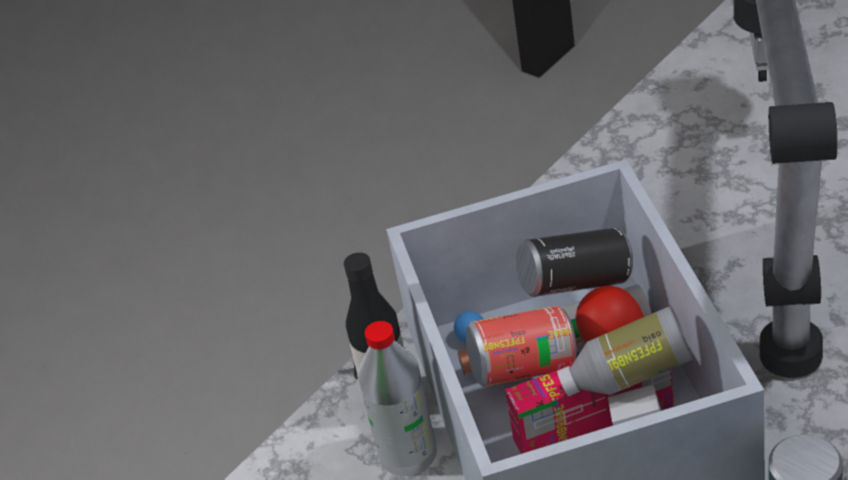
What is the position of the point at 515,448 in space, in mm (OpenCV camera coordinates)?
(105, 238, 1845)

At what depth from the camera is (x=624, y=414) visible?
1738 mm

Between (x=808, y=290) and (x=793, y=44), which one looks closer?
(x=793, y=44)

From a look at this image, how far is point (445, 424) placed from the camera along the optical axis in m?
1.875

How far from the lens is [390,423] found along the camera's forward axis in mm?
1783

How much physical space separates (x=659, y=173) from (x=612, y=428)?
2.023ft

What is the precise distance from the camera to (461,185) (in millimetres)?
3237

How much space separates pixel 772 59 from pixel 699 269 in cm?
42.4

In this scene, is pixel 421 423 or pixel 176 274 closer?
pixel 421 423

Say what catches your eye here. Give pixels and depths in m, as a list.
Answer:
- can (574, 262): 1.827 m

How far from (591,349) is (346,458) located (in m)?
0.332

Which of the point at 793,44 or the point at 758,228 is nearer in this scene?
the point at 793,44

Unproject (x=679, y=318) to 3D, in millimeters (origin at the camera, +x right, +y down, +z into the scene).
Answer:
(292, 90, 1844)

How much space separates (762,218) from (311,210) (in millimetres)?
1352

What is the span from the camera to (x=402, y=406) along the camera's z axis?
1.767 m

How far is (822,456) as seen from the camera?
1638 mm

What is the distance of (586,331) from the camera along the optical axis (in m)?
1.836

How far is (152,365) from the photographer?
2.988 m
